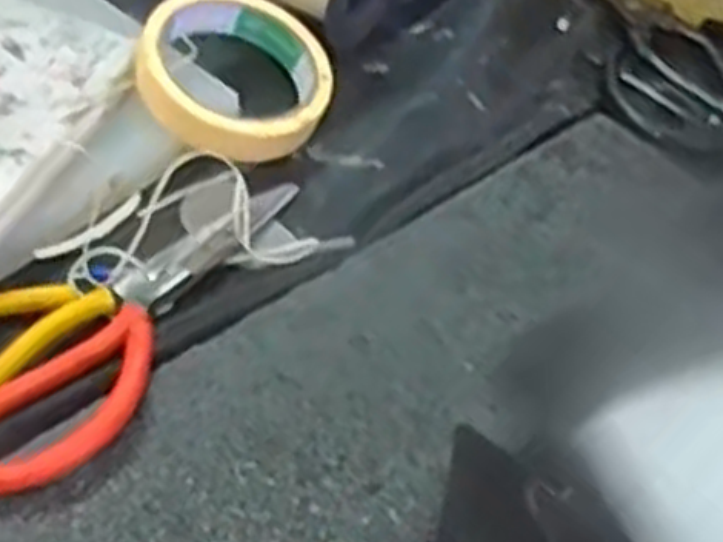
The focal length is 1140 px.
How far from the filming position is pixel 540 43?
621 mm

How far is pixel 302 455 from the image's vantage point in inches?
16.90

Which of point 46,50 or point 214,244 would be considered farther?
point 46,50

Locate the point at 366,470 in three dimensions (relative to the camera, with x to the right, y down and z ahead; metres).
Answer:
(0.002, 0.074, 0.426)

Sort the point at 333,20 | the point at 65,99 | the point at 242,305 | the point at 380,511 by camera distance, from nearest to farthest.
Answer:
the point at 380,511
the point at 242,305
the point at 65,99
the point at 333,20

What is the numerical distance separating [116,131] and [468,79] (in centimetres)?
18.4

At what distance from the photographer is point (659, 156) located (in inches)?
21.43

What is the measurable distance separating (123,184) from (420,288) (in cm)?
15.2

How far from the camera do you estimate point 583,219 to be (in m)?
0.51

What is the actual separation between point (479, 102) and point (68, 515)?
297 millimetres

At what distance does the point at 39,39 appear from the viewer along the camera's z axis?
1.854ft

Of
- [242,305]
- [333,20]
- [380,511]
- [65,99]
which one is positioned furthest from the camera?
[333,20]

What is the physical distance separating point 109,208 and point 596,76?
0.26 m

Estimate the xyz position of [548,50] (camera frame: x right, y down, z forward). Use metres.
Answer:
(0.097, -0.116, 0.618)

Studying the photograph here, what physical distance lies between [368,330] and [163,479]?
10.7 centimetres

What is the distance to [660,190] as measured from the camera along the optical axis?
1.720 ft

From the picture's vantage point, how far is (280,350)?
46.4 centimetres

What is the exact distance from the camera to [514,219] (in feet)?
1.68

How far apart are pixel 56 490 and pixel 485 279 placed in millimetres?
197

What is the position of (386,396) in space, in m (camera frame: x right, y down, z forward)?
(0.009, 0.049, 0.449)

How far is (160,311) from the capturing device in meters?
0.48

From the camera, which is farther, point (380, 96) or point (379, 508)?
point (380, 96)

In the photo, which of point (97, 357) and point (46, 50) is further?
point (46, 50)
